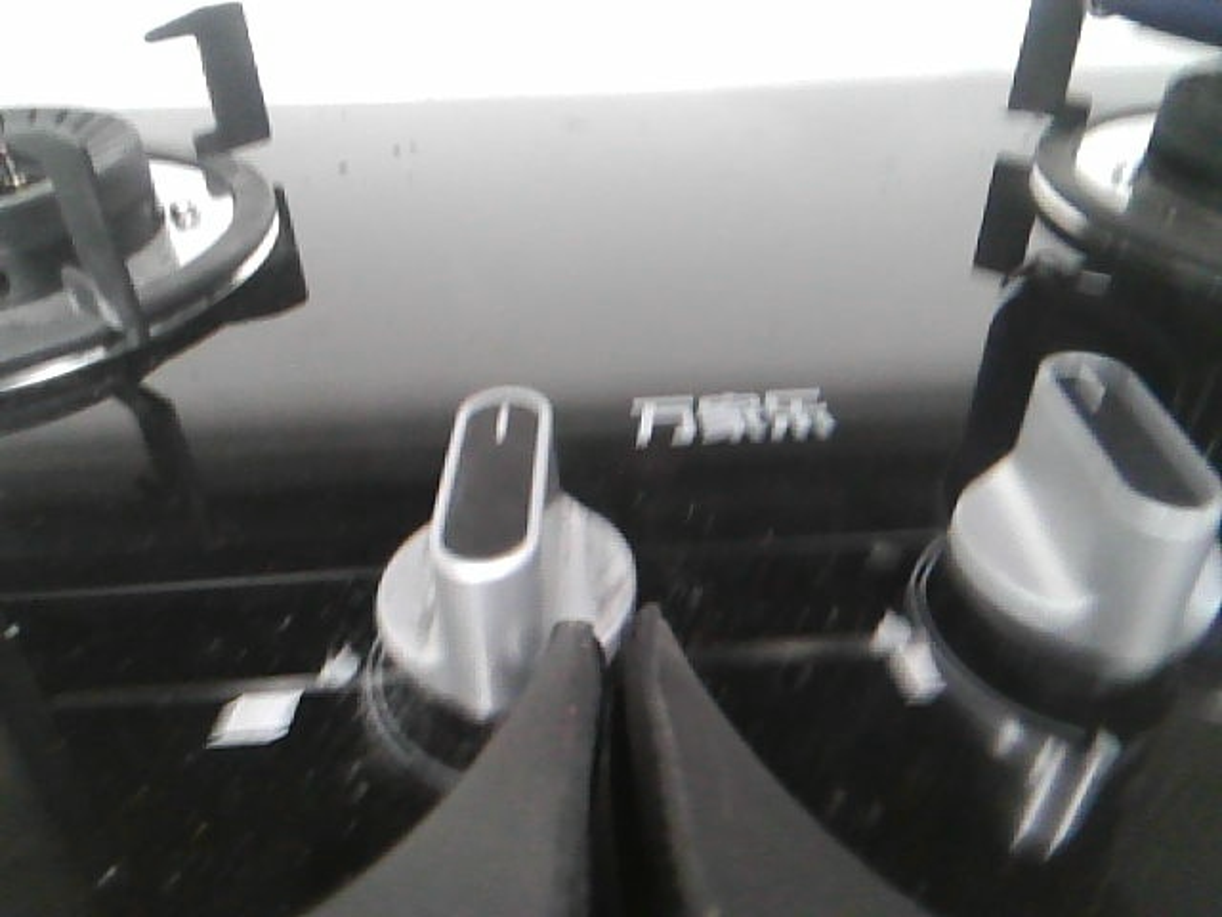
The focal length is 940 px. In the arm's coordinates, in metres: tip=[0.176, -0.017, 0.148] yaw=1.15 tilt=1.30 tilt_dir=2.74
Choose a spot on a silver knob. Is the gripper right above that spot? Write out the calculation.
Silver knob: at (510, 558)
Going straight down, the gripper lands at: (615, 854)
Offset right in the image ≈ -0.013 m
Offset up in the image ≈ 0.019 m
Image right, in the arm's axes = (cos(yaw), sin(yaw)) = (cos(1.15), sin(1.15)) = (0.408, 0.913)
Image up, in the arm's axes = (-sin(yaw), cos(yaw)) = (-0.913, 0.408)
Move = offset right × image right + offset up × image up = -0.013 × (0.408, 0.913) + 0.019 × (-0.913, 0.408) = (-0.023, -0.004) m
Target = tip + move = (0.176, -0.017) + (-0.023, -0.004) = (0.153, -0.021) m
Distance to move = √((-0.023)² + (-0.004)²) = 0.023 m
Lined up (within 0.02 m)? 0.023 ≥ 0.02, so no
